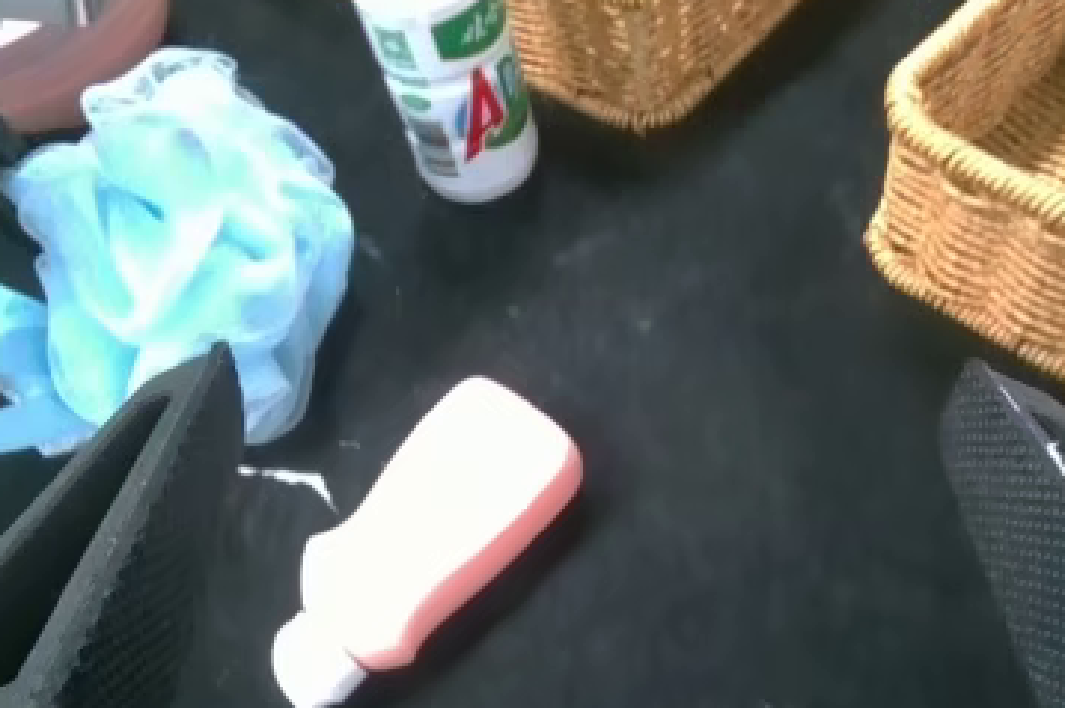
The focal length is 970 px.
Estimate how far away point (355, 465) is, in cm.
34.7
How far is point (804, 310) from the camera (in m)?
0.338
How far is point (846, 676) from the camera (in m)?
0.276
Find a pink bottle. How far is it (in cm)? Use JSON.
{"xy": [477, 486], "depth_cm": 30.3}
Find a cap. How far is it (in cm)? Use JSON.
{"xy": [319, 673], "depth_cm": 29.1}
